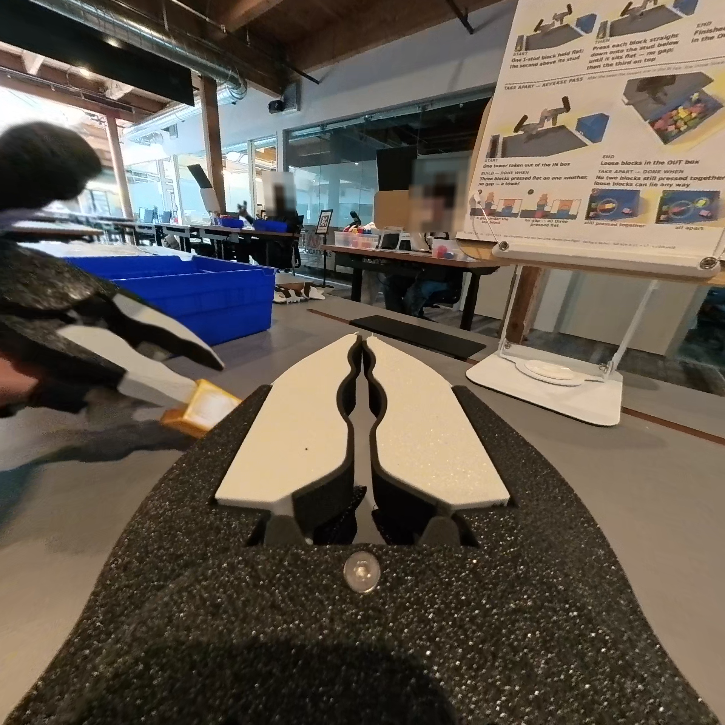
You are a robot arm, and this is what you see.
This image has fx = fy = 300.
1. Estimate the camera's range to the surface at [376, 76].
approximately 3.99 m
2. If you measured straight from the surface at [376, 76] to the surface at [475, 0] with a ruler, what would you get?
approximately 1.35 m
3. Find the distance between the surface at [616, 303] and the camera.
approximately 3.04 m
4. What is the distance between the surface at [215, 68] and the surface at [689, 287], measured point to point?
approximately 5.90 m
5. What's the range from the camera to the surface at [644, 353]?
approximately 2.96 m
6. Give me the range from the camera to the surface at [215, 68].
approximately 3.98 m
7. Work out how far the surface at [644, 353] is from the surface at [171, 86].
approximately 6.63 m
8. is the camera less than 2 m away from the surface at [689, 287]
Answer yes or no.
no
